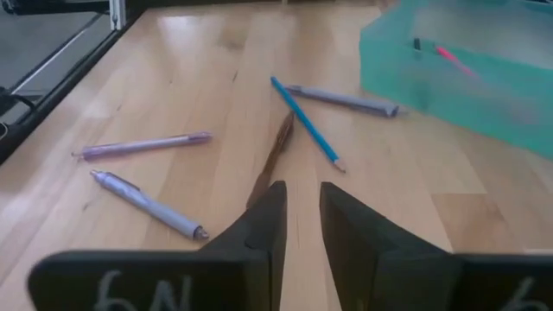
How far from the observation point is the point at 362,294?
0.07m

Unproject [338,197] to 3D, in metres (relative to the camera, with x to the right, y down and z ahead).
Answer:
(0.020, 0.014, 0.093)

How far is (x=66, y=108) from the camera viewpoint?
0.36 m

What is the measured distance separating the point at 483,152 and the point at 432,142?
4.5cm

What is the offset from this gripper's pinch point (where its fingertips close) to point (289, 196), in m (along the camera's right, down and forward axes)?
(0.000, 0.018, 0.134)

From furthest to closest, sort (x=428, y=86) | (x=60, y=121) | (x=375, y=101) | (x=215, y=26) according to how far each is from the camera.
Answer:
(x=215, y=26) > (x=60, y=121) > (x=375, y=101) > (x=428, y=86)

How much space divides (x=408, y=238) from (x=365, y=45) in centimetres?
28.5

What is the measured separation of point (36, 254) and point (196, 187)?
131mm

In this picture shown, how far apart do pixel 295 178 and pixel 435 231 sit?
119mm

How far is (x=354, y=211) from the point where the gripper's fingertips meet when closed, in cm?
3.0

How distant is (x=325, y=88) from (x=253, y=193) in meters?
0.18

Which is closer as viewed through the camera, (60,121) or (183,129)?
(183,129)

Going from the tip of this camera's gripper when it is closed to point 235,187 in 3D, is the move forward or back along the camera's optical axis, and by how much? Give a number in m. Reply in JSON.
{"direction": "forward", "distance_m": 0.144}

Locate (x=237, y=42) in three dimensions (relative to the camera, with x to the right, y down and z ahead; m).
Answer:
(-0.065, -0.184, 0.461)

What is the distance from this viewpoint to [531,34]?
0.34m

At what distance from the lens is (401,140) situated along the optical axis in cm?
28.2

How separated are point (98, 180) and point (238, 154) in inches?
5.19

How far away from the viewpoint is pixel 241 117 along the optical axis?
0.32 meters

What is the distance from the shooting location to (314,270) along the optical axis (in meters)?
0.20

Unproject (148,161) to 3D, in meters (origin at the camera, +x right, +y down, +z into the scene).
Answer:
(-0.129, 0.007, 0.282)

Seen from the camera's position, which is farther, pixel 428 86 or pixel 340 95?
pixel 340 95

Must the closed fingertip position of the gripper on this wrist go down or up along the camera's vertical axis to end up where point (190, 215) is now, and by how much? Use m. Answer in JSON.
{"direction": "down", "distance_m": 0.033}

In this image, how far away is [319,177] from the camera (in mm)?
256

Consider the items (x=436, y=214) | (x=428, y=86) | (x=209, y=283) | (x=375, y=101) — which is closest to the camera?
(x=209, y=283)

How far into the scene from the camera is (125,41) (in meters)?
0.49

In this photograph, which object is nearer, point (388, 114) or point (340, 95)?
point (388, 114)

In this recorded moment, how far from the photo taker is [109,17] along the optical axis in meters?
0.57
